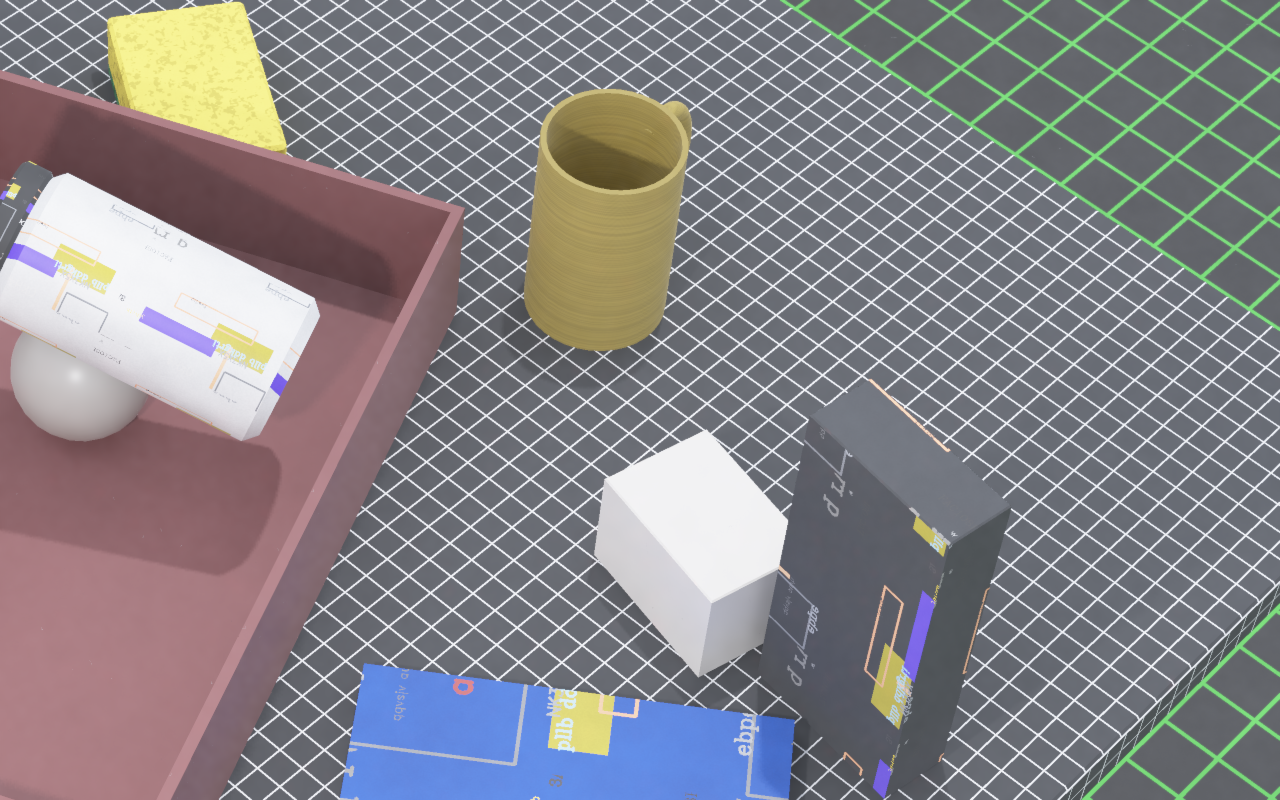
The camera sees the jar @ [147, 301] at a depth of 1.6 metres.
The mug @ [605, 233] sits 1.7 metres from the camera.
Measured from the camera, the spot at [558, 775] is 1.6 metres away.
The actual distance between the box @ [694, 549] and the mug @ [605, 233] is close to 0.2 metres.
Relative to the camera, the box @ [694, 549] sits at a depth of 1.6 metres.
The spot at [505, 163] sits 1.9 metres from the camera.
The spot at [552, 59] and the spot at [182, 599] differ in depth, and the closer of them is the spot at [182, 599].
